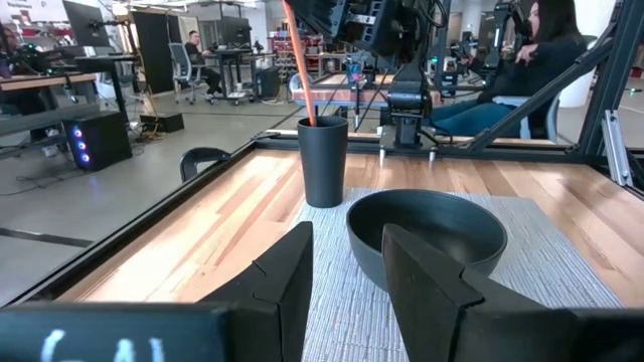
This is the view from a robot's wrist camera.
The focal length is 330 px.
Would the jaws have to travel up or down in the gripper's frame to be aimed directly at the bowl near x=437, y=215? down
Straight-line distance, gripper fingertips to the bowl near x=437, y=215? 302 millimeters
